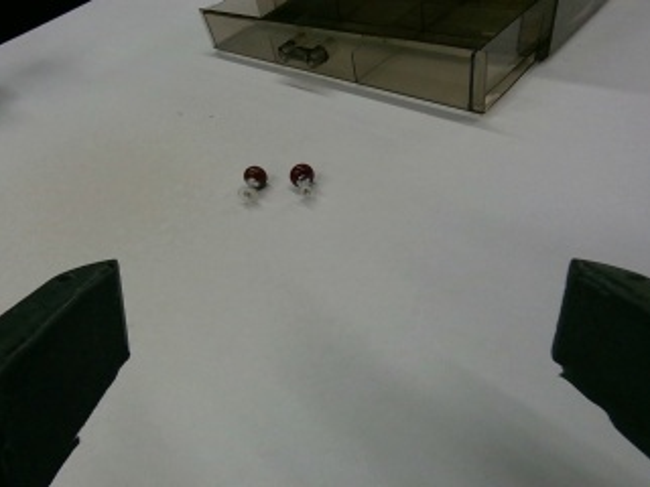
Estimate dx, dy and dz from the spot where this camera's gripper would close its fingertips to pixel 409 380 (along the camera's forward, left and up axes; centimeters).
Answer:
(2.1, -2.3, -3.5)

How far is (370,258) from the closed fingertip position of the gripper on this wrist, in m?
0.059

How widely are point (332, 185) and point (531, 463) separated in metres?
0.132

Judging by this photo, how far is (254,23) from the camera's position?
28.4 cm

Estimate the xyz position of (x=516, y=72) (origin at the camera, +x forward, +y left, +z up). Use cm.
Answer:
(22.4, -9.5, 8.5)

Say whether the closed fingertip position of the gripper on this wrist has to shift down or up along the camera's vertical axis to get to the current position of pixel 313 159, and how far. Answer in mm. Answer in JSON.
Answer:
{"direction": "up", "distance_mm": 49}

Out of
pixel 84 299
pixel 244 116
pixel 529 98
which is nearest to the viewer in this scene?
pixel 84 299

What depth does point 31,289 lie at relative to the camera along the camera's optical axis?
0.198 metres

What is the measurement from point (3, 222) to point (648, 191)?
314mm

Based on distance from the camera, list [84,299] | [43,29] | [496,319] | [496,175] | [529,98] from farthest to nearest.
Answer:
[43,29], [529,98], [496,175], [496,319], [84,299]

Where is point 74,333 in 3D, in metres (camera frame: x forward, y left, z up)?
(0.068, 0.040, -0.014)

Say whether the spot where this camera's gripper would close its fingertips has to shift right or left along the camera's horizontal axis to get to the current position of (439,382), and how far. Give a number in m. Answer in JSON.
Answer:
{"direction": "right", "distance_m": 0.032}

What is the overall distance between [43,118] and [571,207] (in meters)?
0.368

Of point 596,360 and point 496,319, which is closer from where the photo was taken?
point 596,360

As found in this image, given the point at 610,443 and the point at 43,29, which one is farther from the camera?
the point at 43,29

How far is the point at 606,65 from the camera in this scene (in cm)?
22.6

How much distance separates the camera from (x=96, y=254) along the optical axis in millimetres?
206

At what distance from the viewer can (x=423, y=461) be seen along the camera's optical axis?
0.388ft

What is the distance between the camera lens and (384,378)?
5.36 inches

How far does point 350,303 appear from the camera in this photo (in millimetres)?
158

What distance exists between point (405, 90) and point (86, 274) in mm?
200

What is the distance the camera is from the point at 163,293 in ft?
0.588

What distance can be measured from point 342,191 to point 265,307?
0.067 meters

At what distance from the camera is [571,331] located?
0.086 m

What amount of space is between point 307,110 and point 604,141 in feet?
0.479

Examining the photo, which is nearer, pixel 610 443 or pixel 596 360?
pixel 596 360

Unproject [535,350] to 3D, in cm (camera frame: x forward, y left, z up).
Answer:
(13.4, -6.2, -3.1)
